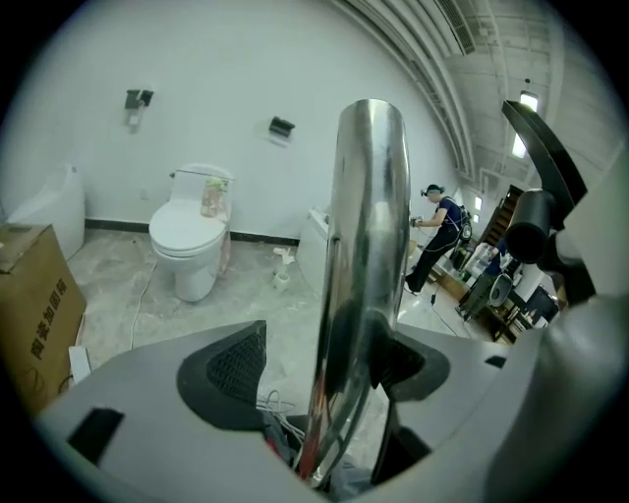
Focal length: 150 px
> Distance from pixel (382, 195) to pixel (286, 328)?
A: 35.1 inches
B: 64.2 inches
A: 35.1 inches
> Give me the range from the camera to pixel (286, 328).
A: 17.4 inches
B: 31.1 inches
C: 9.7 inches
B: 31.1 inches
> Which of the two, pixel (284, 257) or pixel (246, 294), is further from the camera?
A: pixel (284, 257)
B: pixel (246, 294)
A: pixel (284, 257)
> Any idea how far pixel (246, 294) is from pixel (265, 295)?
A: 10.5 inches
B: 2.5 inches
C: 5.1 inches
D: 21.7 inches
C: 5.1 inches
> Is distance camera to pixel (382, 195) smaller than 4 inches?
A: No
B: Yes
B: Yes
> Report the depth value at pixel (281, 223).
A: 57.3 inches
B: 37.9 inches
A: 57.3 inches
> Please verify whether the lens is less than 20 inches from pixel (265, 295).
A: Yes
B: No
B: No
